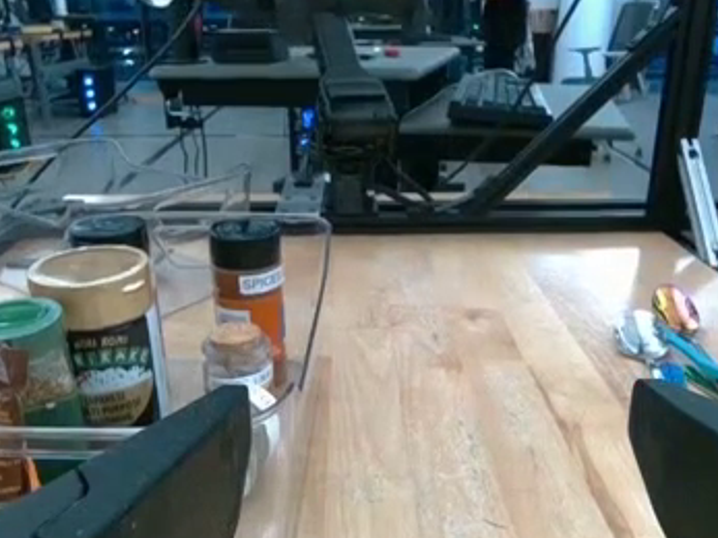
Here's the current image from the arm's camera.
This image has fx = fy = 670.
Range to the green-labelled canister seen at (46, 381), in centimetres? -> 29.0 cm
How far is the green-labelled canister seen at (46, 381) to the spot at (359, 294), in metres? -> 0.337 m
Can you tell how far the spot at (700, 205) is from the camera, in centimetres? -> 69.2 cm
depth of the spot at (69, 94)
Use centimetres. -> 527.0 cm
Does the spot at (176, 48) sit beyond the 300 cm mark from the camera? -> No
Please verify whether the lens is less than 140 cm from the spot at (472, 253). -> Yes
